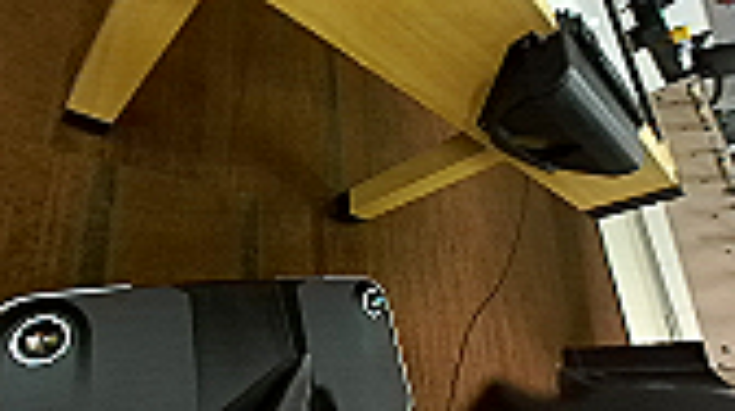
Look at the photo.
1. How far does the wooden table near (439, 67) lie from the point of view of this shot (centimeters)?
38.0
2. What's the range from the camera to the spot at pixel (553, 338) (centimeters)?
200.8
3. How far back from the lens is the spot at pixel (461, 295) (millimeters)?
1561
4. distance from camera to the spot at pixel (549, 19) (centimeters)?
33.1
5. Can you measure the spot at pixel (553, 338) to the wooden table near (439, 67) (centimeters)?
201.5
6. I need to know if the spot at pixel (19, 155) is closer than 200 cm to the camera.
yes
